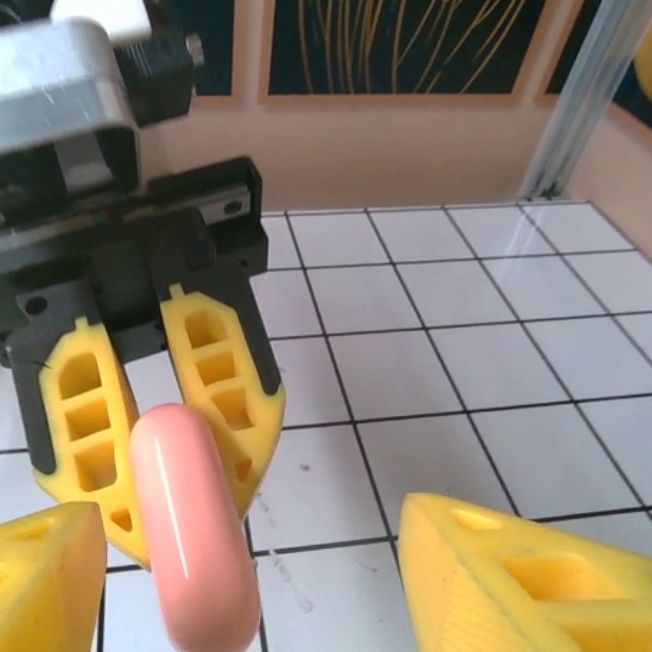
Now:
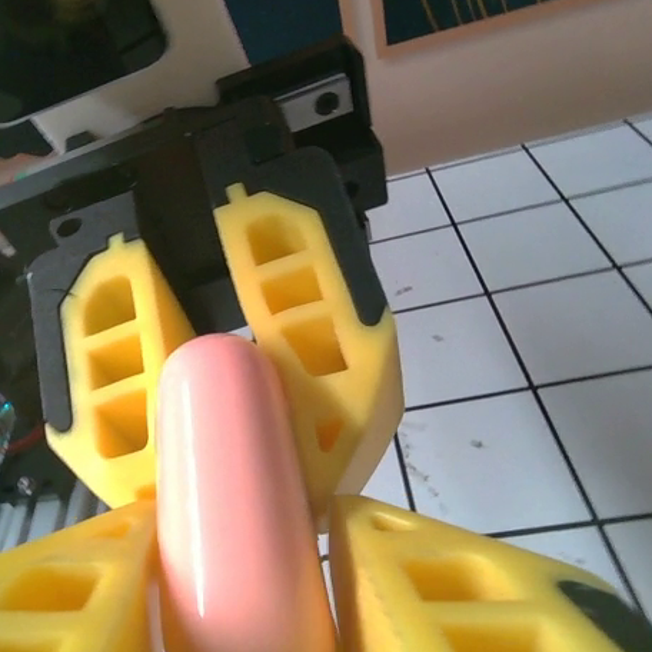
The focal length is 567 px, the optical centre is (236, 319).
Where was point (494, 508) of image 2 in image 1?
[313, 524]
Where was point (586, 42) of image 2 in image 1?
[423, 135]
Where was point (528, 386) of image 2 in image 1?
[350, 421]
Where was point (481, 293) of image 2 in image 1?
[320, 334]
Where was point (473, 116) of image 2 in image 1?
[329, 174]
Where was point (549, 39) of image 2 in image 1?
[397, 125]
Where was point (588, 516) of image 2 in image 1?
[384, 533]
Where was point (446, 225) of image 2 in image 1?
[297, 267]
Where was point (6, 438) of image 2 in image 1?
out of view
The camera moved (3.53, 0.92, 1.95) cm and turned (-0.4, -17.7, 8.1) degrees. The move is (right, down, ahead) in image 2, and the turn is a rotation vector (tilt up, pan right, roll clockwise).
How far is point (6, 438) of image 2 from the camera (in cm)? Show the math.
Same point in image 1: out of view, so can't triangulate
Estimated depth ~ 49.4 cm
